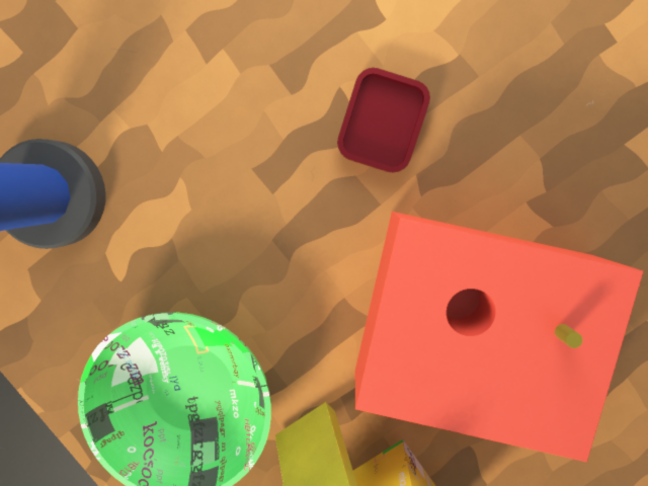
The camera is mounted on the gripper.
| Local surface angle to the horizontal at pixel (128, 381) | 38° |
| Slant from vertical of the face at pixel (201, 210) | 90° |
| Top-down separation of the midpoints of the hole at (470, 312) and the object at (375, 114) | 149 mm |
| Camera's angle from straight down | 7° |
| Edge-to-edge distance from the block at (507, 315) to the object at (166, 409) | 66 mm |
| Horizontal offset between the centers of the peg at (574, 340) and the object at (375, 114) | 192 mm |
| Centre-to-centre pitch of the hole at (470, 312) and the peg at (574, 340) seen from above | 64 mm |
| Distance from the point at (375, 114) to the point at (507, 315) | 185 mm |
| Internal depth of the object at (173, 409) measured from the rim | 42 mm |
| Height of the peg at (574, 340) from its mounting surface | 20 mm |
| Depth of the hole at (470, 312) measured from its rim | 47 mm |
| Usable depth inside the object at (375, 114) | 10 mm |
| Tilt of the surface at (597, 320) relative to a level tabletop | 0° |
